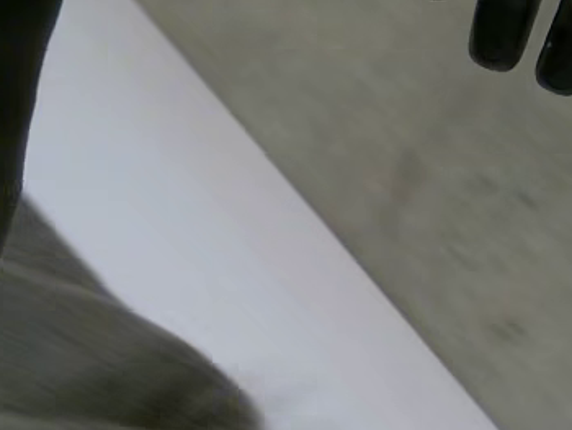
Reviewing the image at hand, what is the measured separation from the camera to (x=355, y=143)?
2.254 feet

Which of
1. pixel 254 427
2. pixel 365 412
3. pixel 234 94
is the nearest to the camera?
pixel 254 427

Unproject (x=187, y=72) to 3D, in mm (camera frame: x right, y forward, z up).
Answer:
(-119, 789, 172)

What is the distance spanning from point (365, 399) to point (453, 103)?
30.7 cm

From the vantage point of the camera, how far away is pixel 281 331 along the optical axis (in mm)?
486

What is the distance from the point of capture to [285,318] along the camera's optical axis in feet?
1.66

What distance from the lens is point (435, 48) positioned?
64.2cm

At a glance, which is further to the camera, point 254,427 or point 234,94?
point 234,94

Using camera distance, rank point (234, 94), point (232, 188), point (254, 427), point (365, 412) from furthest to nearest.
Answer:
point (234, 94)
point (232, 188)
point (365, 412)
point (254, 427)

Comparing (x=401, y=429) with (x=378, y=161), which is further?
(x=378, y=161)

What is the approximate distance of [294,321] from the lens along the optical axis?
50.9 centimetres

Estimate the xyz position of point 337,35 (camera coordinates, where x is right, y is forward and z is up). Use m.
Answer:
(0.056, 0.705, 0.196)

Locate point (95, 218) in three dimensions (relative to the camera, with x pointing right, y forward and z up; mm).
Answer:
(-130, 446, -2)

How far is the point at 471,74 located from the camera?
2.039 feet

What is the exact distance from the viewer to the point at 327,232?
0.69 m

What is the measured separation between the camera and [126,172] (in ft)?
1.72

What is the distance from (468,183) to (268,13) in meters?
0.31

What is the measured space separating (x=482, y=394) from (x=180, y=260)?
0.32m

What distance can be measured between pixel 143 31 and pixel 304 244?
0.36 metres

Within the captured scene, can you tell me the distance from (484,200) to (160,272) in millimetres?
325

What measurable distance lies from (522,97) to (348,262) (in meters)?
0.23

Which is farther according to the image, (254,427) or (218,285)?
(218,285)

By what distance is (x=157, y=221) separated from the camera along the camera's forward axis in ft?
1.62
